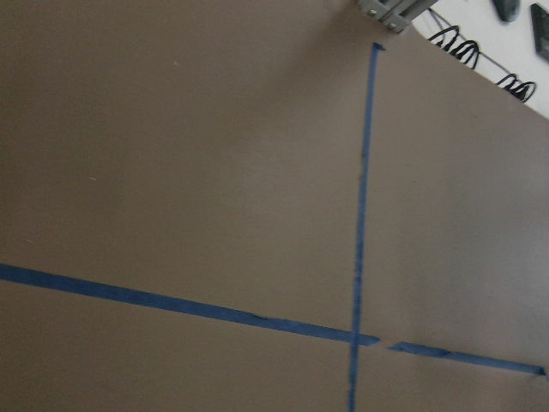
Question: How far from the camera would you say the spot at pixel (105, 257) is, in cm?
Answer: 28.9

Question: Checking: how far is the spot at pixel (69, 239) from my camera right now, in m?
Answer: 0.278

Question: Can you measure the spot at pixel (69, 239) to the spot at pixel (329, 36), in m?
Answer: 0.360

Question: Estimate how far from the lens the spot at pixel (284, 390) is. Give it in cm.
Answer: 35.0

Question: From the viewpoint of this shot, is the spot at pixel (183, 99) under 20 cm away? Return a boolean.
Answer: False

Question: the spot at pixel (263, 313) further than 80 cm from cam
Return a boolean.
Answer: False

